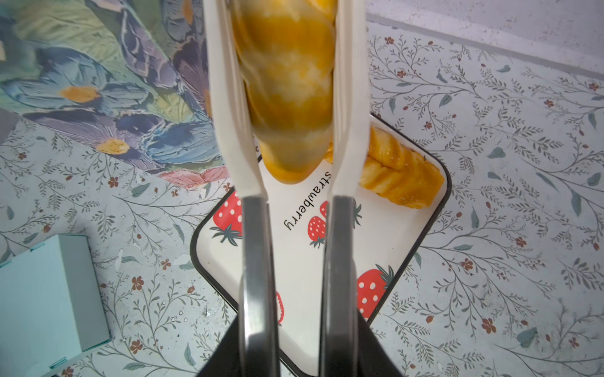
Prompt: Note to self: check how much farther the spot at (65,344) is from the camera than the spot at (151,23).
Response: 12.8 centimetres.

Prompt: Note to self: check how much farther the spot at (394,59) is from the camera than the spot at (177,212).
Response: 6.7 centimetres.

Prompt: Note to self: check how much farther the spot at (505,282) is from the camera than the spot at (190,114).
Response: 10.5 centimetres.

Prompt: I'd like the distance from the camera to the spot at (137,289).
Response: 31.2 centimetres.

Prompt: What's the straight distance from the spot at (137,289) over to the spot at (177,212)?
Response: 11.5 centimetres.

